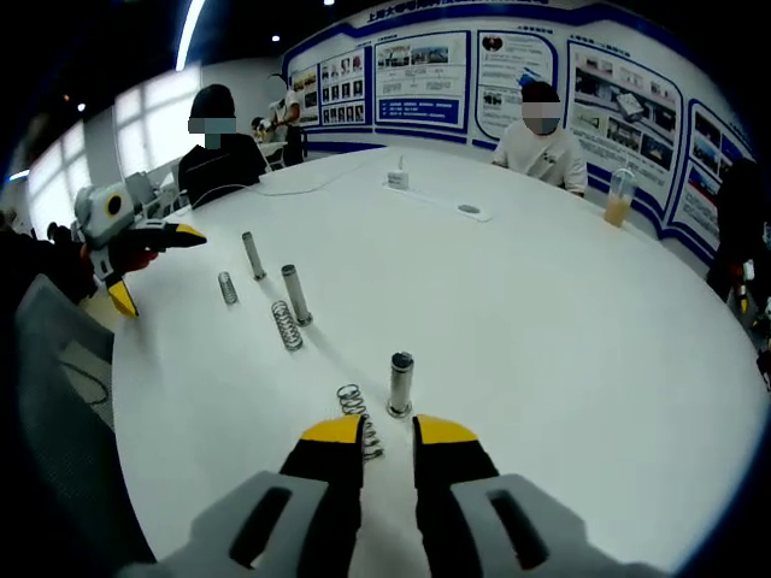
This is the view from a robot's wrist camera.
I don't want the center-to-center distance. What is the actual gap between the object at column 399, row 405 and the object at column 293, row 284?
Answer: 0.103 m.
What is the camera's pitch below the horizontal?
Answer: 39 degrees.
